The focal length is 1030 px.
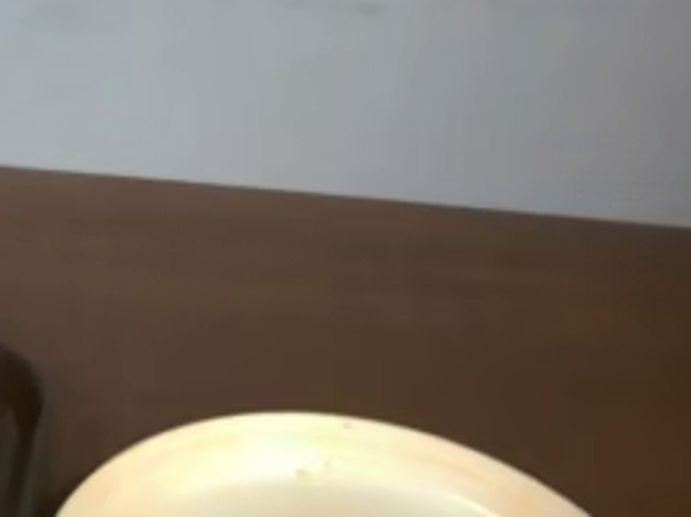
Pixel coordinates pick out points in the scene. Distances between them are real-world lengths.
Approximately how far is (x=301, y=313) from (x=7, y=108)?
0.229 metres

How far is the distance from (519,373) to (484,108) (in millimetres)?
200

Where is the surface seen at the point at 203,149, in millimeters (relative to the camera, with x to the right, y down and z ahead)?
(-87, -66, 619)

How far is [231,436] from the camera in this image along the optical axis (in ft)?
1.188

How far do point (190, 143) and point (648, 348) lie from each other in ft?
0.899

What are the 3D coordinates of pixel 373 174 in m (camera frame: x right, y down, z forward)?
(0.014, -0.050, 0.640)

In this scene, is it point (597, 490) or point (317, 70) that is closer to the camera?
point (597, 490)

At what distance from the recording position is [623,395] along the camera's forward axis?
486 millimetres

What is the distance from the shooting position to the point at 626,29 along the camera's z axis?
0.620 meters

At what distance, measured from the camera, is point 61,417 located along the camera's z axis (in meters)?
0.394

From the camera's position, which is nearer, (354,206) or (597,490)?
(597,490)

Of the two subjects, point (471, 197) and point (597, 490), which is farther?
point (471, 197)

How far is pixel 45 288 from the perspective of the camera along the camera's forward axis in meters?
0.484

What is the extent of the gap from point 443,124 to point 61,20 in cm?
23.2

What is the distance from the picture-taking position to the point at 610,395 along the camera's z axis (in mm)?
484

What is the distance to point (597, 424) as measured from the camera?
0.461 meters

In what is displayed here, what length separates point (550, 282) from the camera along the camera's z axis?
22.72 inches

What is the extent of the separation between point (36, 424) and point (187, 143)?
0.272 m

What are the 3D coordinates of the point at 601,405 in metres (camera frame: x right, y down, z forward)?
(0.107, 0.064, 0.477)

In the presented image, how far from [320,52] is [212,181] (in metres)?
0.100

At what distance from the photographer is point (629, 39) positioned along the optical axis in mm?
623
